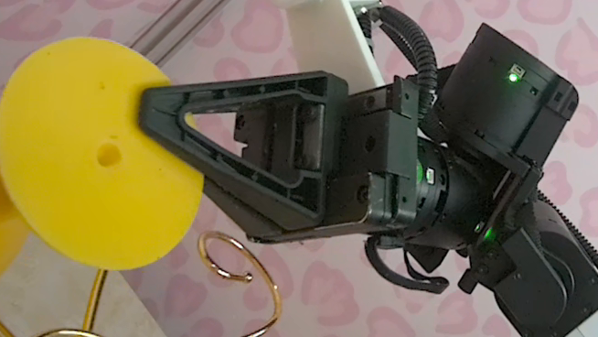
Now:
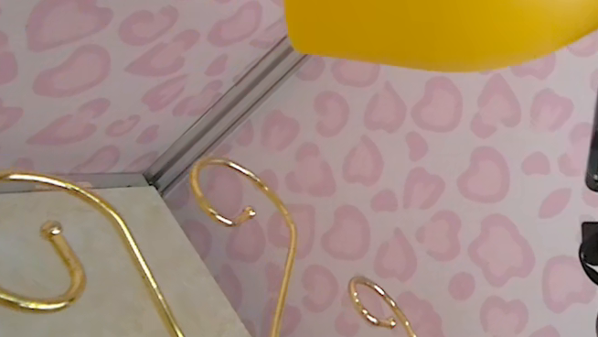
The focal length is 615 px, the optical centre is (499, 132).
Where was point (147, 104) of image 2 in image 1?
hidden
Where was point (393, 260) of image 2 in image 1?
hidden
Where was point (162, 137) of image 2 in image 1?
hidden
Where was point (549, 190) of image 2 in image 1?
hidden
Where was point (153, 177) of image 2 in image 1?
hidden
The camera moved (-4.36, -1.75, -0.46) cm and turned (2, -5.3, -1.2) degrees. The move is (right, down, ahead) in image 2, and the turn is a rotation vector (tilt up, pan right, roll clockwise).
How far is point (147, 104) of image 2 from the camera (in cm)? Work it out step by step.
Same point in image 1: hidden, so can't triangulate
Depth ≈ 73.7 cm
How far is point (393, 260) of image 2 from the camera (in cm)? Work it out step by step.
Same point in image 1: hidden, so can't triangulate
Depth ≈ 83.5 cm
